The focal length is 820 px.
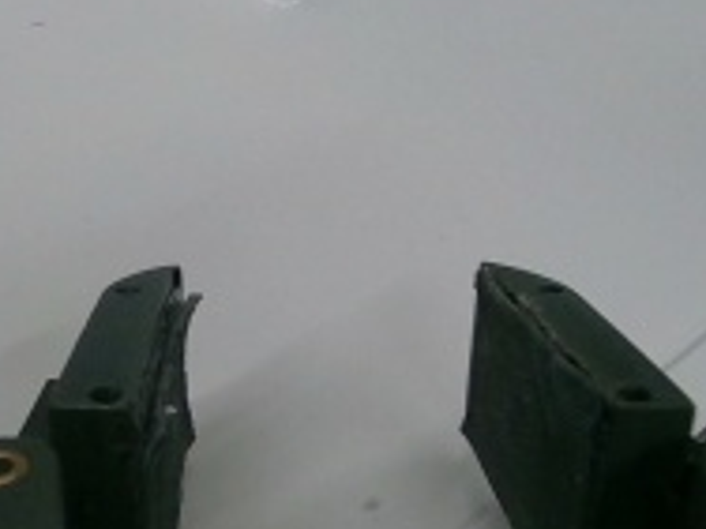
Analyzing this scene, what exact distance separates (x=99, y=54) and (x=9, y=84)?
0.021 m

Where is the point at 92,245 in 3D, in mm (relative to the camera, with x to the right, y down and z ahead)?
(-43, -3, 131)

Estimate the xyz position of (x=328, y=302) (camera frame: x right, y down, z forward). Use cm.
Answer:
(-0.4, 0.6, 13.1)

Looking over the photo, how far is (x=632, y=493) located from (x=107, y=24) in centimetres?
14.6

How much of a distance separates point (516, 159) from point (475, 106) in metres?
0.017

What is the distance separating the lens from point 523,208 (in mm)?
153

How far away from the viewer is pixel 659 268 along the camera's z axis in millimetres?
147

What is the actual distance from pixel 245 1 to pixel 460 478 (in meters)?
0.124

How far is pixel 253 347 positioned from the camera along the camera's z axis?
12.3 centimetres

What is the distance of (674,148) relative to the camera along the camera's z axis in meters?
0.171

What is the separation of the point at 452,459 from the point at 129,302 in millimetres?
51

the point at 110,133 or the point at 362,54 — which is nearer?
the point at 110,133

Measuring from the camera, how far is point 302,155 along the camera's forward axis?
154 millimetres

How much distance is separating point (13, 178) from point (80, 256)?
23 millimetres

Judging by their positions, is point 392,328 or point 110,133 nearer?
point 392,328

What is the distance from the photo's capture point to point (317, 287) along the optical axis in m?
0.133

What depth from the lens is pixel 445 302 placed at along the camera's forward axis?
0.135 meters

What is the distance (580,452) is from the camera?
0.077m

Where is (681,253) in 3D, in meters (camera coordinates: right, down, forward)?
(0.056, -0.002, 0.150)

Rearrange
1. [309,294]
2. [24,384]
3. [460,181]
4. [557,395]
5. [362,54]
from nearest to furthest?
[557,395], [24,384], [309,294], [460,181], [362,54]

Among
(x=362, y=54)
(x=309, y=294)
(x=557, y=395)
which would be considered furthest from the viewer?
(x=362, y=54)

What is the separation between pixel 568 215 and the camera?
0.503ft
